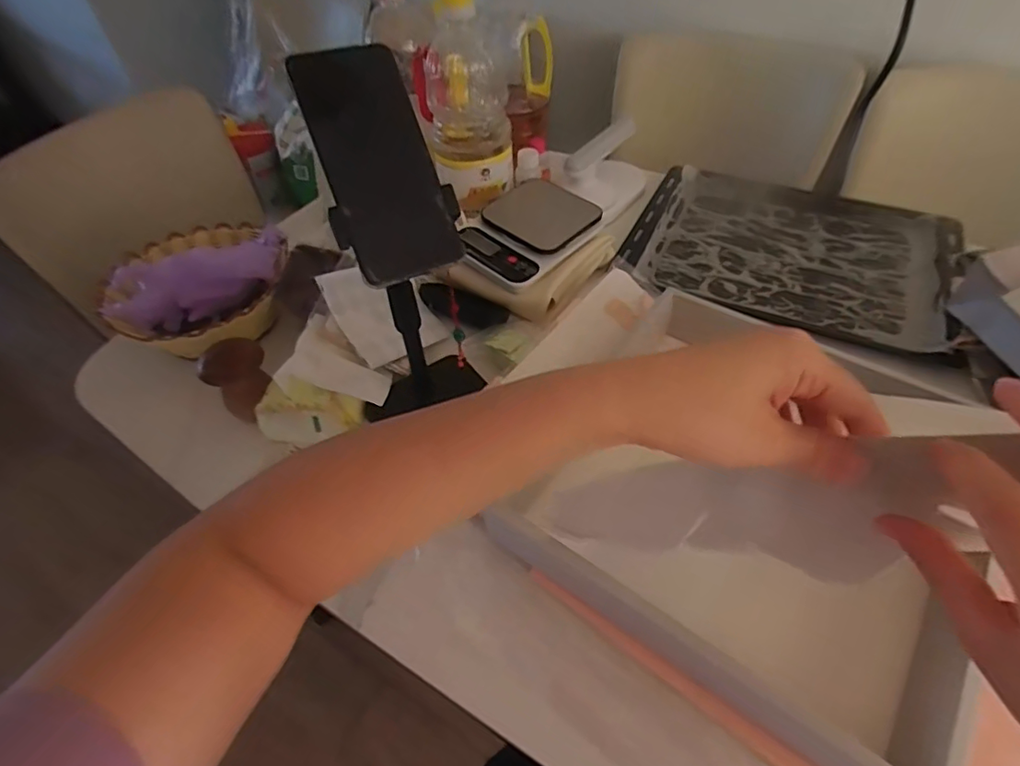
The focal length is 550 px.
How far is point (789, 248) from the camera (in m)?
0.724
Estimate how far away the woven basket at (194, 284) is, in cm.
66.3
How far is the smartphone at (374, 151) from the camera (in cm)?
38.4
